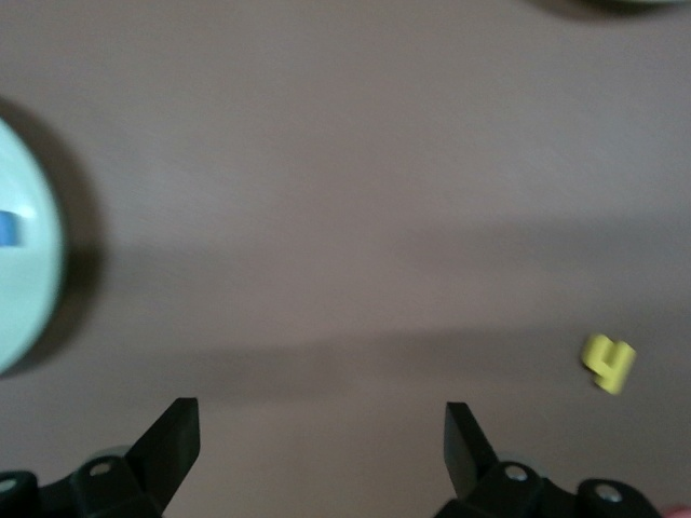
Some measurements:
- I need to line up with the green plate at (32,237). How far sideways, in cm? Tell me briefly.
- Approximately 19.5 cm to the left.
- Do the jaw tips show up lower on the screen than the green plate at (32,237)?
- Yes.
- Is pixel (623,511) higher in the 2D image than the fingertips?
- No.
